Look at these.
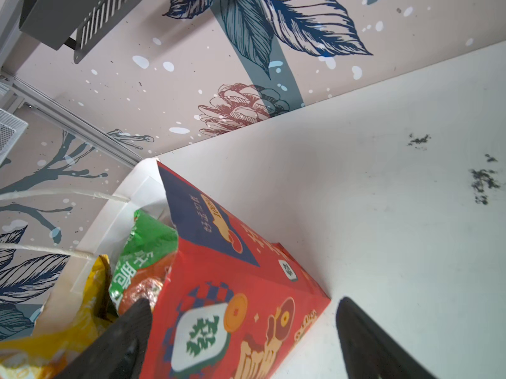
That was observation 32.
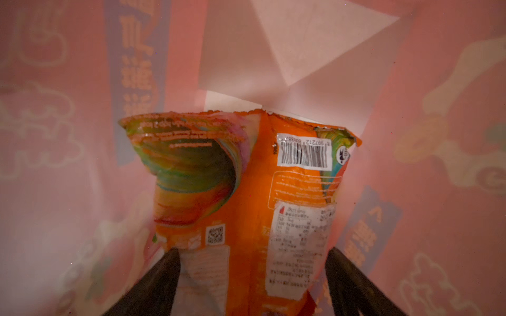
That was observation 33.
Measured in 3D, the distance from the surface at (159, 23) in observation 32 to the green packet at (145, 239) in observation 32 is sixteen inches.
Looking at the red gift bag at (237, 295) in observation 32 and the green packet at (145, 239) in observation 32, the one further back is the green packet.
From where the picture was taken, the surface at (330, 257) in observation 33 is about four inches away.
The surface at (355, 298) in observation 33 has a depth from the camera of three inches.
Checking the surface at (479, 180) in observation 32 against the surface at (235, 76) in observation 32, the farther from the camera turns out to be the surface at (235, 76) in observation 32.
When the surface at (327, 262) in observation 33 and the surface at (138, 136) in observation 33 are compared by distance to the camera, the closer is the surface at (138, 136) in observation 33.
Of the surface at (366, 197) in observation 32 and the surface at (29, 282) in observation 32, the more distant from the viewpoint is the surface at (29, 282) in observation 32.
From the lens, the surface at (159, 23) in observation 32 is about fifteen inches away.
